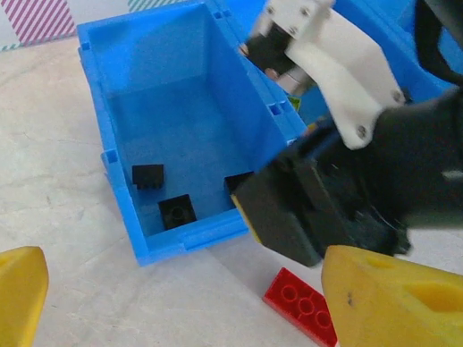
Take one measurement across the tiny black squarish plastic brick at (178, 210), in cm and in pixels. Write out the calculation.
Actual size ≈ 3.2 cm
Opposite edges: (162, 216), (192, 206)
Apparent size = √((192 − 162)² + (216 − 206)²) = 32 px
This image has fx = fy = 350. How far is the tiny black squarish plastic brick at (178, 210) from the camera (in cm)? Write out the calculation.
Distance = focal length × actual size / apparent size = 350 × 3.2 / 32 = 35.0 cm
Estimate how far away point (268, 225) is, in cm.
19.1
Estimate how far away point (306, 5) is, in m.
0.138
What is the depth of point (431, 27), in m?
0.107
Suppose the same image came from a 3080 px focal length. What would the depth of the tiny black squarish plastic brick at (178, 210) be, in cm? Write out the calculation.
Distance = focal length × actual size / apparent size = 3080 × 3.2 / 32 = 308.0 cm
